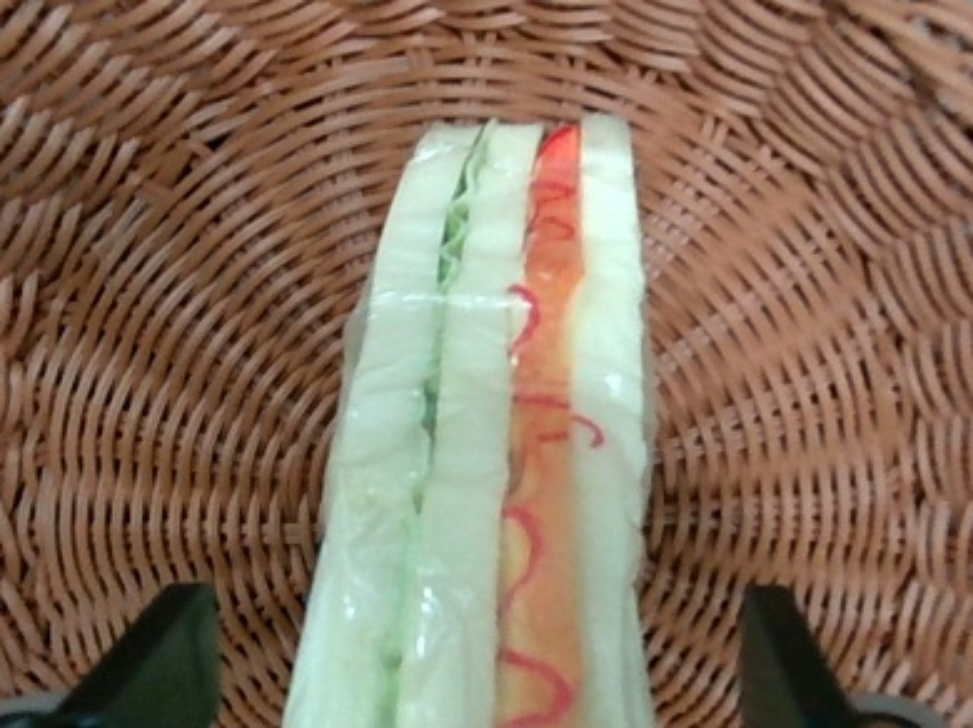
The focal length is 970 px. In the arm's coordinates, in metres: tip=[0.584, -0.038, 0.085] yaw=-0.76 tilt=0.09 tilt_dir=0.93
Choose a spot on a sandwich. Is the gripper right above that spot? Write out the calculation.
Sandwich: at (490, 507)
Where the gripper would land: (486, 606)
Offset right in the picture ≈ 0.003 m
Offset up in the picture ≈ 0.025 m
Picture right, in the arm's axes = (cos(yaw), sin(yaw)) = (cos(-0.76), sin(-0.76)) = (0.725, -0.689)
Picture up, in the arm's axes = (-sin(yaw), cos(yaw)) = (0.689, 0.725)
Move = offset right × picture right + offset up × picture up = 0.003 × (0.725, -0.689) + 0.025 × (0.689, 0.725) = (0.019, 0.016) m
Goal = tip + move = (0.584, -0.038) + (0.019, 0.016) = (0.603, -0.022) m
Distance to move = √(0.019² + 0.016²) = 0.025 m
Lined up (within 0.02 m)? 0.025 ≥ 0.02, so no
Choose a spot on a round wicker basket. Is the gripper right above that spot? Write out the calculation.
Round wicker basket: at (53, 185)
Where the gripper would land: (486, 606)
Offset right in the picture ≈ -0.103 m
Offset up in the picture ≈ 0.075 m
Picture right, in the arm's axes = (cos(yaw), sin(yaw)) = (cos(-0.76), sin(-0.76)) = (0.725, -0.689)
Picture up, in the arm's axes = (-sin(yaw), cos(yaw)) = (0.689, 0.725)
Move = offset right × picture right + offset up × picture up = -0.103 × (0.725, -0.689) + 0.075 × (0.689, 0.725) = (-0.023, 0.125) m
Goal = tip + move = (0.584, -0.038) + (-0.023, 0.125) = (0.561, 0.087) m
Distance to move = √((-0.023)² + 0.125²) = 0.127 m
Lined up (within 0.02 m)? 0.127 ≥ 0.02, so no
